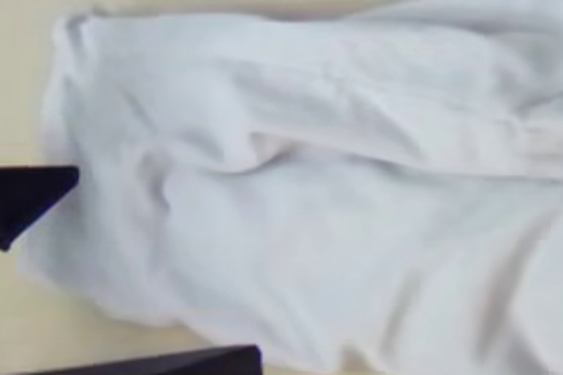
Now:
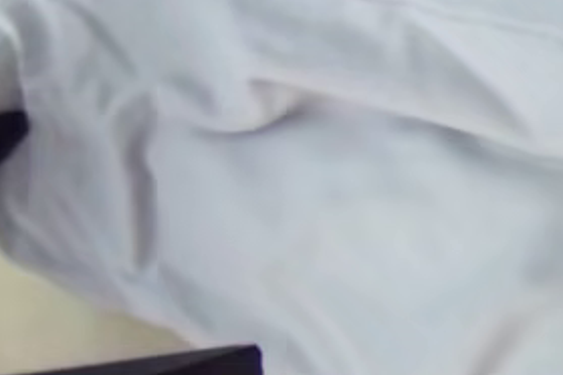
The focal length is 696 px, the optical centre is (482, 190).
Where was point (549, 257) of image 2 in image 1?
[443, 238]
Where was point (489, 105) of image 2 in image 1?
[406, 146]
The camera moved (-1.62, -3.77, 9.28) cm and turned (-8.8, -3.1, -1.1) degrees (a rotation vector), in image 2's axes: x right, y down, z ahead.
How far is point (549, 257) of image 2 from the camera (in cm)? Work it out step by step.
In image 1: (443, 238)
Lens distortion: small
Without the rotation = (443, 238) rotated by (8.8, 3.1, 1.1) degrees = (481, 130)
Shift in y = 130 - 257 = -127 px
Pixels from centre = 130 - 190 = -60 px
Depth = (focal length * move down - pixels from centre * move ahead) / shift = (696 * (-3.77) - (-60) * 9.28) / (-127) = (-2623.92 - (-556.8)) / (-127) = -2067.12 / (-127) = 16.3 cm
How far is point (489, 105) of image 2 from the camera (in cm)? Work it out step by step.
In image 1: (406, 146)
Lens distortion: small
Without the rotation = (406, 146) rotated by (8.8, 3.1, 1.1) degrees = (445, 36)
Shift in y = 36 - 105 = -69 px
Pixels from centre = 36 - 190 = -154 px
Depth = (focal length * move down - pixels from centre * move ahead) / shift = (696 * (-3.77) - (-154) * 9.28) / (-69) = (-2623.92 - (-1429.12)) / (-69) = -1194.8 / (-69) = 17.3 cm
